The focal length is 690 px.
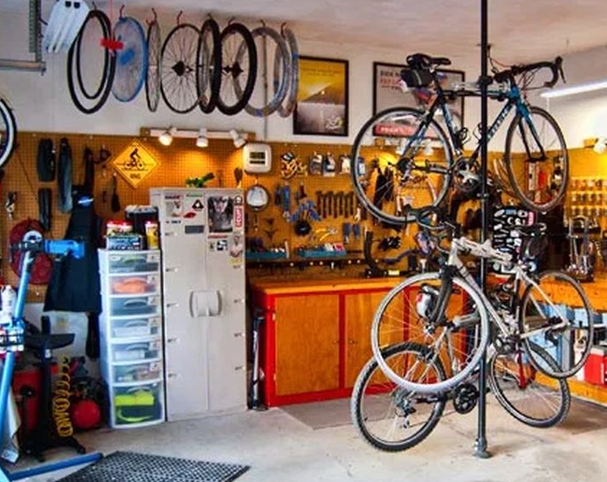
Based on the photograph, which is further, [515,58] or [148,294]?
[515,58]

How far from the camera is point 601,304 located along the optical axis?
5539 millimetres

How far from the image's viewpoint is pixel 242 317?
219 inches

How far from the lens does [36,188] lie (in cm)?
539

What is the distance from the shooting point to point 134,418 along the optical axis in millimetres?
5227

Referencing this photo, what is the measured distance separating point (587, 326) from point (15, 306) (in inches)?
152

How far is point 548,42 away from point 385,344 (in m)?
3.10

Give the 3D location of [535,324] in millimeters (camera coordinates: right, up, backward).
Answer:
(1662, -597, -4921)

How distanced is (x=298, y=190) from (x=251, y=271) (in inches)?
32.9

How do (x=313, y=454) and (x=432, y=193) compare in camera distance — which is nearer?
(x=313, y=454)

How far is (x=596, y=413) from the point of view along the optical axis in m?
5.49

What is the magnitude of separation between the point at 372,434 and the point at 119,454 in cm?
169

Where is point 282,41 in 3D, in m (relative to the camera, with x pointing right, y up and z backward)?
(-0.15, 1.46, -5.06)

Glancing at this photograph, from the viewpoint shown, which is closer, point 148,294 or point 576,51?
point 148,294

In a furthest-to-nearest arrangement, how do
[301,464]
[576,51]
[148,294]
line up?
[576,51] → [148,294] → [301,464]

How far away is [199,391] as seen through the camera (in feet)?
17.8

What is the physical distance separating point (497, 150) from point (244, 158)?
2820 mm

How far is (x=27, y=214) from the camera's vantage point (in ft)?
17.6

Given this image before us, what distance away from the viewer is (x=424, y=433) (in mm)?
4542

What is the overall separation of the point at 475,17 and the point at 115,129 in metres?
2.97

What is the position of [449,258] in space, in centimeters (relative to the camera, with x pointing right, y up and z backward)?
(89, -10, -421)

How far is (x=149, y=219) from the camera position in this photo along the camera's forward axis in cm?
535

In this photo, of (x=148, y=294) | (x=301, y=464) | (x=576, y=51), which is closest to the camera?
(x=301, y=464)
